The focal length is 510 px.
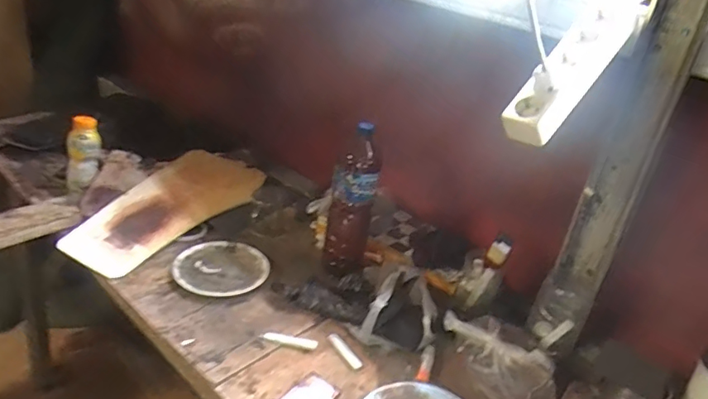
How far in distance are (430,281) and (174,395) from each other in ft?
3.221

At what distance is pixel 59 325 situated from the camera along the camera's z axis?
65.15 inches

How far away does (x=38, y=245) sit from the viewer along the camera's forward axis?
5.376 ft

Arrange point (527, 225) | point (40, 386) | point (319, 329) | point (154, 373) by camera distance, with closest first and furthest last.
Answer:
point (319, 329)
point (527, 225)
point (40, 386)
point (154, 373)

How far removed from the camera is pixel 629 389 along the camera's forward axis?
29.55 inches

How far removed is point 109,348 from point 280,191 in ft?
3.227

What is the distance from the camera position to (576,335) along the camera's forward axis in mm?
868

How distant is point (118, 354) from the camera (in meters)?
1.674

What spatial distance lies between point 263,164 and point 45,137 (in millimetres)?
562

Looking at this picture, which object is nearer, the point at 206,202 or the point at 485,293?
the point at 485,293

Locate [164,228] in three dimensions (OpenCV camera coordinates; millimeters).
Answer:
(-384, 59, 1023)

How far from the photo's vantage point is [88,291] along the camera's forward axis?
171.3cm

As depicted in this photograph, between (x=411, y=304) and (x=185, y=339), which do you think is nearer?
(x=185, y=339)

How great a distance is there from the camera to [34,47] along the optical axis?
178.3cm

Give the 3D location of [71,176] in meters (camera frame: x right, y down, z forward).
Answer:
(-0.606, -0.049, 1.084)

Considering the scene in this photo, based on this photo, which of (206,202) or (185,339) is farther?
(206,202)

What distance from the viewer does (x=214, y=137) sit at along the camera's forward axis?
1.493 meters

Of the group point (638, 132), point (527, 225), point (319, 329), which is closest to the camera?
point (638, 132)

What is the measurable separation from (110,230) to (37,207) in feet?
0.529

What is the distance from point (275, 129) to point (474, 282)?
0.889 meters

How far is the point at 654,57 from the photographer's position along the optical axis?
728mm

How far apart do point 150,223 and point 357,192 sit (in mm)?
430

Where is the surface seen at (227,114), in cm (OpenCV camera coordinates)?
(-37.6, -25.3, 150.8)
